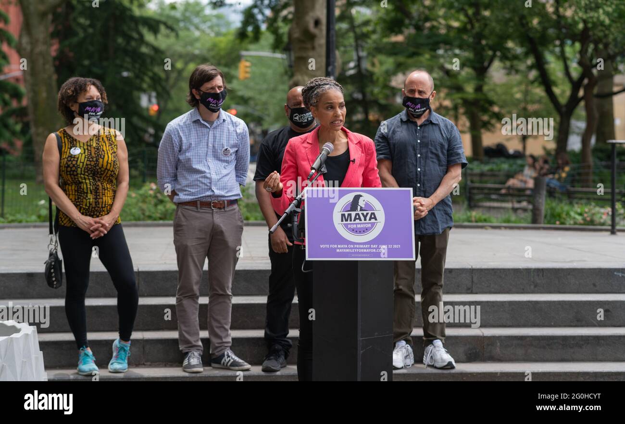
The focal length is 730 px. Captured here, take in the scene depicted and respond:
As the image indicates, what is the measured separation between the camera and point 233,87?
50.9m

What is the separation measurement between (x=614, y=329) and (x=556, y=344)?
62cm

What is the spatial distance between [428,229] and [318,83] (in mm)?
1639

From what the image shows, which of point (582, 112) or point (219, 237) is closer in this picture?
point (219, 237)

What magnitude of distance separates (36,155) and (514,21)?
17.2 m

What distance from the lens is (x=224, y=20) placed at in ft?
210

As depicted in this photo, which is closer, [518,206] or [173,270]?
[173,270]

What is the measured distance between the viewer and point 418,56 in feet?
90.6

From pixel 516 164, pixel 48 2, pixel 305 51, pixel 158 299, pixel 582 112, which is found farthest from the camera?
pixel 582 112

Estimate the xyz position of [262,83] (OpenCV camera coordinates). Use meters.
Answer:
(-3.31, -8.43, 48.06)

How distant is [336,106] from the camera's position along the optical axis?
4.53 meters

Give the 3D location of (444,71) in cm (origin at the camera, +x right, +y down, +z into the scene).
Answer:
(525, -559, 2902)

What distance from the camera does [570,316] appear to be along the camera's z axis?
6.44 meters

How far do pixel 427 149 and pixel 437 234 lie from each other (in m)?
0.67

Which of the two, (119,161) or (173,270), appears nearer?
(119,161)

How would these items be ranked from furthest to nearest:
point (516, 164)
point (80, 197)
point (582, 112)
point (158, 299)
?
1. point (582, 112)
2. point (516, 164)
3. point (158, 299)
4. point (80, 197)

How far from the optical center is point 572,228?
1279 cm

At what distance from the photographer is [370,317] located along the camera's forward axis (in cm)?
418

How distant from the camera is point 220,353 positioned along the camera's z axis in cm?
573

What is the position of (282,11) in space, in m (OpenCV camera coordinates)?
(-0.99, -6.58, 23.92)

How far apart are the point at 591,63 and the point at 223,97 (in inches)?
912

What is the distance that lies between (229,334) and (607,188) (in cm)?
1148

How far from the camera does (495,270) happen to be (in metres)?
6.77
